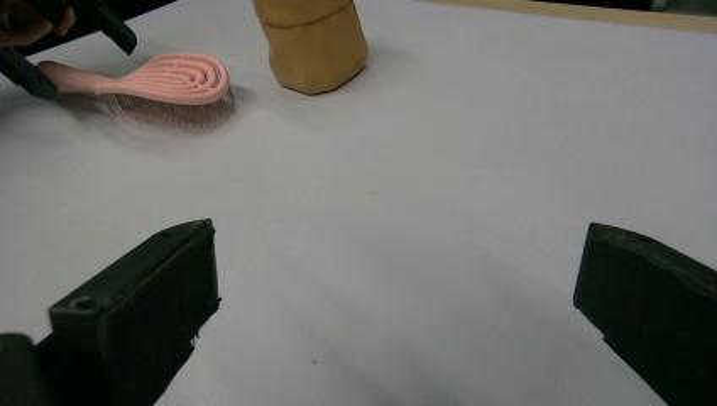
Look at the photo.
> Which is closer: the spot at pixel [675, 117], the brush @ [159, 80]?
the spot at pixel [675, 117]
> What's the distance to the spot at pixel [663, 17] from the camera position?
about 35.2 centimeters
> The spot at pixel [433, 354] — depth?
about 14.7 centimeters
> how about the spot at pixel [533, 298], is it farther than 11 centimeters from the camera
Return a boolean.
true
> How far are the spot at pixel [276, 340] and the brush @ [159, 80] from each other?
about 24.2 centimeters
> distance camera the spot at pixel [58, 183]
about 26.9 centimeters
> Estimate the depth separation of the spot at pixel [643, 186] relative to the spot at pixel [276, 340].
about 3.2 centimeters
